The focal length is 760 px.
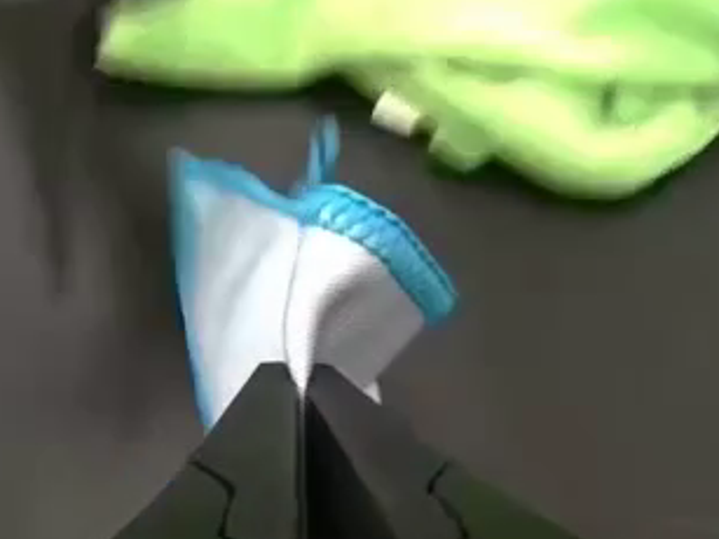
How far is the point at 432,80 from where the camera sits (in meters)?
0.29

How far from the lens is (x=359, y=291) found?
0.12m

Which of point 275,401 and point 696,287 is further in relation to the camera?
point 696,287

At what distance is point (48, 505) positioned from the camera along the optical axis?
259 millimetres

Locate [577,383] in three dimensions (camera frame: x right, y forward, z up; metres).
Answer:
(0.071, 0.268, -0.038)

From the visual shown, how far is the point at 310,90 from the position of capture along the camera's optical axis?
32.6 cm

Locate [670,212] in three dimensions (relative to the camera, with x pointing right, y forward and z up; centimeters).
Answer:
(10.8, 29.1, 2.0)

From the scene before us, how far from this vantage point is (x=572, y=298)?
0.28 meters

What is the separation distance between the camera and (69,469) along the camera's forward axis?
264 mm

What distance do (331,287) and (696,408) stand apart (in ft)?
0.62

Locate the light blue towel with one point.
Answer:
(296, 322)

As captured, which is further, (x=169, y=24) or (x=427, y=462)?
(x=169, y=24)

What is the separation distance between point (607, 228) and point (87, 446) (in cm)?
20.5

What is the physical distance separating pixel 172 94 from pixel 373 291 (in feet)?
0.78

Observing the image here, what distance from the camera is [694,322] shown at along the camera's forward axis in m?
0.27

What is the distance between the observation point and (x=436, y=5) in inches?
11.51

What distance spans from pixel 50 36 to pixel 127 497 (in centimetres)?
16.1

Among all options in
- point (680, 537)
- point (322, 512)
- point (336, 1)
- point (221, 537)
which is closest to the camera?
point (221, 537)
